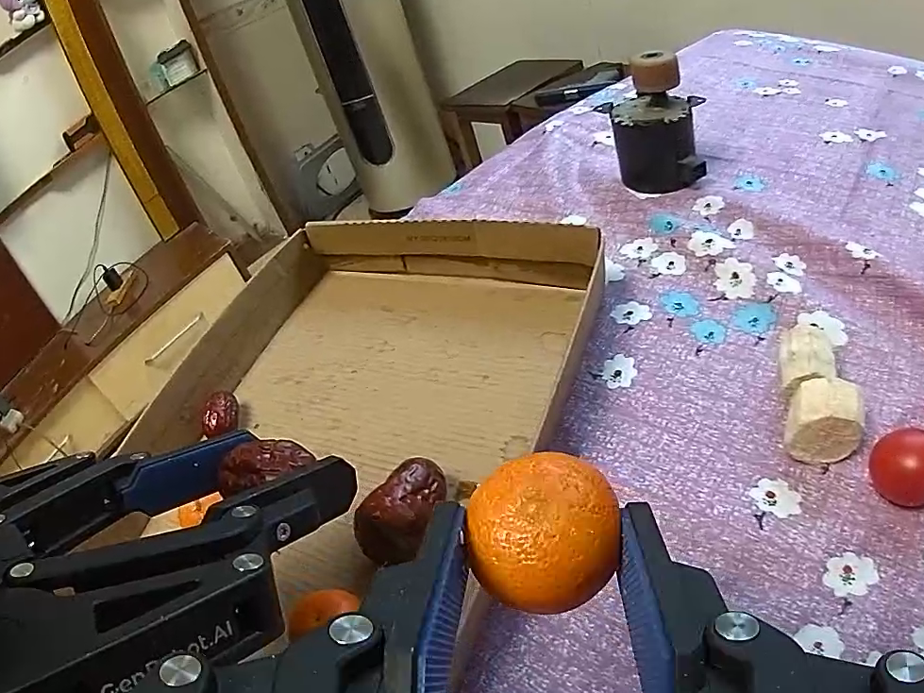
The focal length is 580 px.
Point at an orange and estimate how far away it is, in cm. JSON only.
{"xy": [541, 521], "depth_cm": 10.7}
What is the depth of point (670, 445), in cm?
23.9
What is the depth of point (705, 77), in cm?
51.8
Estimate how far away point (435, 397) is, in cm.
27.9
